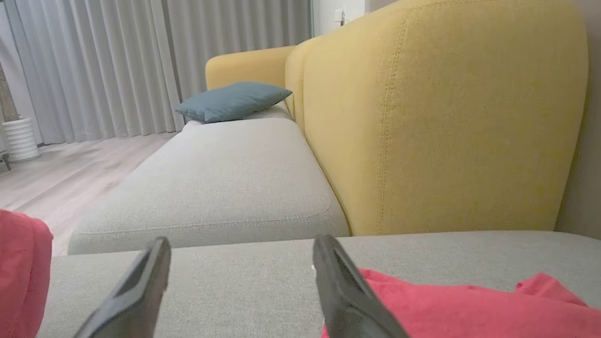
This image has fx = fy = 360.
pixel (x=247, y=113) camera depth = 1765 mm.
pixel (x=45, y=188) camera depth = 2089 mm.
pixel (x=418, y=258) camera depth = 421 mm.
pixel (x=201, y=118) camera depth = 1724 mm.
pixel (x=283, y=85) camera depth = 2915 mm.
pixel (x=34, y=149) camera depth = 3057 mm.
